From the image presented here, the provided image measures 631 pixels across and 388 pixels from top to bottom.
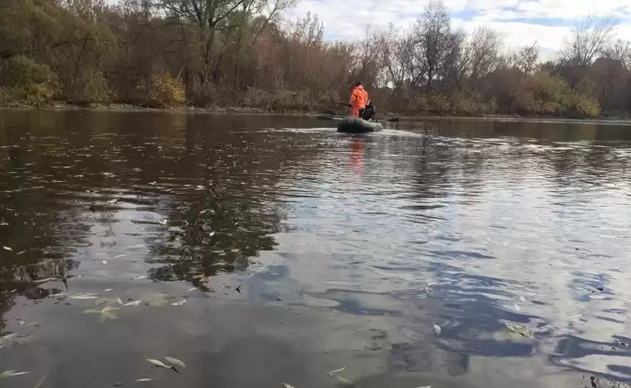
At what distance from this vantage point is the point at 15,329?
4180 mm

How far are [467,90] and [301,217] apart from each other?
7259cm

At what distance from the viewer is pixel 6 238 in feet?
21.4

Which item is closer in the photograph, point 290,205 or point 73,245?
point 73,245

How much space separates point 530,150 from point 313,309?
66.5 ft

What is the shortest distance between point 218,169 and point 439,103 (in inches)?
2468

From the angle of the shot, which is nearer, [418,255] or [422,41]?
[418,255]

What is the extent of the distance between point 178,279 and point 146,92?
5139 cm

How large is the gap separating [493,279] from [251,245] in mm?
3101

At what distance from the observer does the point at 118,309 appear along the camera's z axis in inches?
184

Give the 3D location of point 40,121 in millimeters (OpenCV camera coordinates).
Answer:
(-15399, -4041, 27859)

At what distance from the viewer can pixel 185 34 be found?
2114 inches

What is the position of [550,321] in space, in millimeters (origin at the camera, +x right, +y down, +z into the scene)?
(2250, 1219, 4777)

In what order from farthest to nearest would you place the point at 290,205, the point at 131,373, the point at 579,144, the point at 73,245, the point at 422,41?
the point at 422,41, the point at 579,144, the point at 290,205, the point at 73,245, the point at 131,373

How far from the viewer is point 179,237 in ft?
22.8

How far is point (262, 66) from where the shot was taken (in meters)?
60.8

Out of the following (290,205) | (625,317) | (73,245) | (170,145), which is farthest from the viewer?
(170,145)

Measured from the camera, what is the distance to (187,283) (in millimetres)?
5352

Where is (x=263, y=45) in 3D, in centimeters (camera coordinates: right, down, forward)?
(-632, -1811, 6069)

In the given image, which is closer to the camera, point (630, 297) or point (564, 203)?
point (630, 297)

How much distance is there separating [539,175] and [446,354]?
1176 centimetres

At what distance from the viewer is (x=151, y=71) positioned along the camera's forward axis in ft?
176

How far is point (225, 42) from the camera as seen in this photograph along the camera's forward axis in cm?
5678
